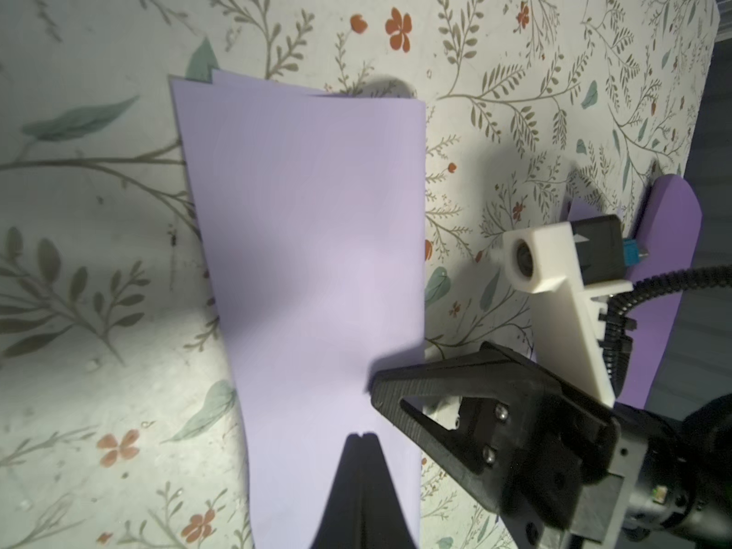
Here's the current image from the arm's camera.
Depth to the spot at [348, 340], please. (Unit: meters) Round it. Its depth is about 0.15 meters.
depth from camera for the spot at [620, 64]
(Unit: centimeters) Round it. Looks like 29 centimeters.
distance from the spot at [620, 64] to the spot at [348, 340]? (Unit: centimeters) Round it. I get 35 centimeters.
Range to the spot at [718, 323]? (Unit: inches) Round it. 21 inches.
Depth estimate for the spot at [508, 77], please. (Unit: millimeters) 197 millimeters from the camera.
